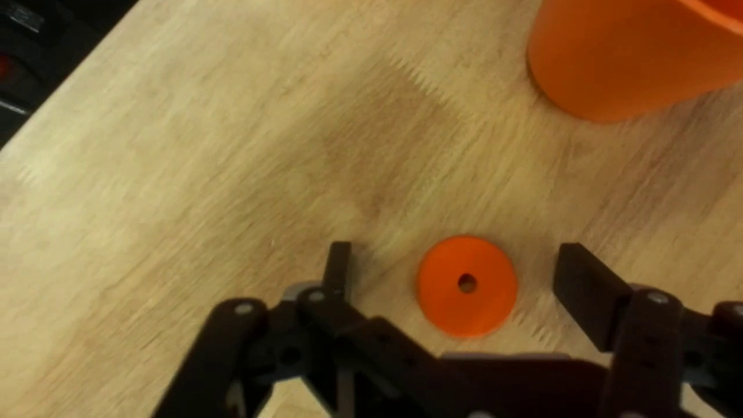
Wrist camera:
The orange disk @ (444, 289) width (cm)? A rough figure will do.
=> 4cm
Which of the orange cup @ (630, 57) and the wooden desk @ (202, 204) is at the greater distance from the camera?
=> the wooden desk
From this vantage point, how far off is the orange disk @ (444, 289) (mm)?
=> 155mm
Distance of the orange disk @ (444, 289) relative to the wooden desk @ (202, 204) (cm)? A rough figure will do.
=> 10cm
